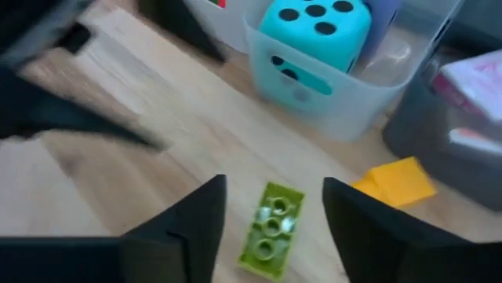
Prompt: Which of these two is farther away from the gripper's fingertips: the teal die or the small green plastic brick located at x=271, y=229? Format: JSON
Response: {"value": "teal die"}

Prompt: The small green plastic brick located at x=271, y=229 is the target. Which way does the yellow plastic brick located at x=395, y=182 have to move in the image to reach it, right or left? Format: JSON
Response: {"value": "left"}

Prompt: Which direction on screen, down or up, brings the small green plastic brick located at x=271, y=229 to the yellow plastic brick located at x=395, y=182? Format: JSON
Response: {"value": "up"}

